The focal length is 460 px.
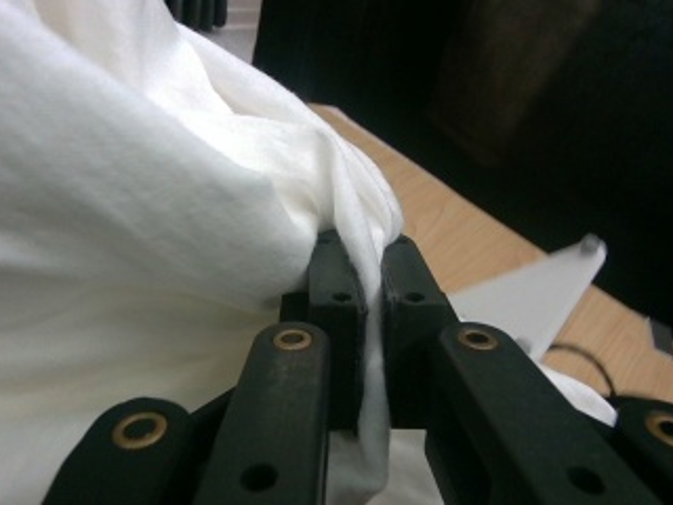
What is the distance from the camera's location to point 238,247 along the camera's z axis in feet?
0.330

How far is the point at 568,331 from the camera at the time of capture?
44.5cm

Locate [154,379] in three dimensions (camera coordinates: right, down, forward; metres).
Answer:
(-0.056, 0.039, 0.138)

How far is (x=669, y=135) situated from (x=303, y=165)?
1253 millimetres

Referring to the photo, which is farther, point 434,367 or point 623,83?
point 623,83

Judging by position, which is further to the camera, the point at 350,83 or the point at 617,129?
the point at 350,83

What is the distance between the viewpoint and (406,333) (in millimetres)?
82

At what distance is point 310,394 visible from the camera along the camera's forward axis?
2.43 inches

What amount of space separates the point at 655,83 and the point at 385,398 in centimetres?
128.5

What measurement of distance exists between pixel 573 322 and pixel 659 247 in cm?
87.0

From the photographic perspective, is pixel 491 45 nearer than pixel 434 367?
No

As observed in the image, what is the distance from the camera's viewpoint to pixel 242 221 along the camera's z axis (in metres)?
0.099

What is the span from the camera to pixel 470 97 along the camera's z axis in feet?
4.388

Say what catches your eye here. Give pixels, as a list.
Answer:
- white cloth (80,211)

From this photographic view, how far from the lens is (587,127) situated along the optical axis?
3.877ft

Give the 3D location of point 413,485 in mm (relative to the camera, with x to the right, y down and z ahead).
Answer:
(37, 113, 223)

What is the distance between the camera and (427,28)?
1.315m

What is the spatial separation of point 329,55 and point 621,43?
2.635 feet
